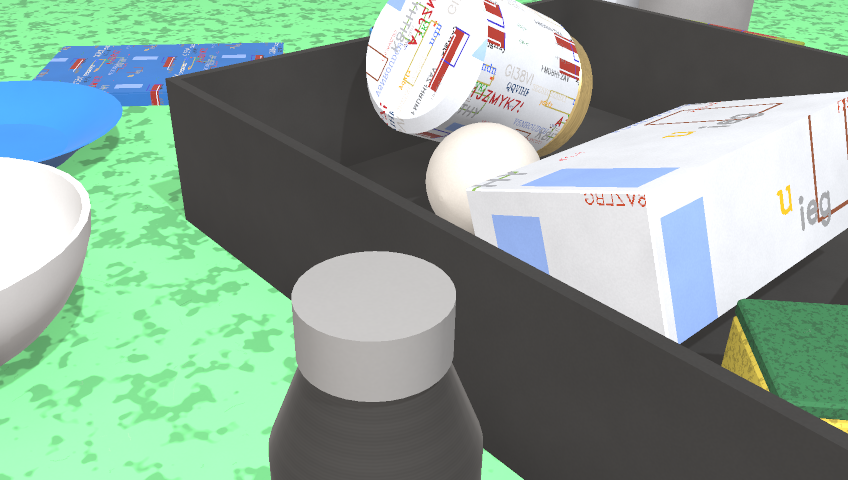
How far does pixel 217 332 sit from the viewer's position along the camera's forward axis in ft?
1.074

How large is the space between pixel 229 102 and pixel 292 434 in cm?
27.9

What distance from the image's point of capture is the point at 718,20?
0.582 metres

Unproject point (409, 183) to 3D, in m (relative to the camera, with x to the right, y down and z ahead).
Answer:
(-0.008, -0.032, 0.448)

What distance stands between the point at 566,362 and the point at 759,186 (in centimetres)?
12.4

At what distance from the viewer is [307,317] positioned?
13.9cm

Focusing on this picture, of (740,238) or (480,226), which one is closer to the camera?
(740,238)

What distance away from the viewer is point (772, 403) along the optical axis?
18.1 cm

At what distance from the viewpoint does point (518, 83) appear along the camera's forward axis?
38.7 cm

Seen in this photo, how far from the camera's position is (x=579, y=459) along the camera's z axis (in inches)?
9.28

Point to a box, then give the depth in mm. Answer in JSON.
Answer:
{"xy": [679, 206], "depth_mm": 267}

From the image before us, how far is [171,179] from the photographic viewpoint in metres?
0.454

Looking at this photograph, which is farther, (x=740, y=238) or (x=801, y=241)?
(x=801, y=241)

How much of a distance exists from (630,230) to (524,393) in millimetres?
66

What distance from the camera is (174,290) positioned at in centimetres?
35.4

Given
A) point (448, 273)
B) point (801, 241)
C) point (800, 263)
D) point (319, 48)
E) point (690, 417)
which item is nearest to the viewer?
point (690, 417)

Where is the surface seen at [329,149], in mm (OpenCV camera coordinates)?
(-53, -51, 452)
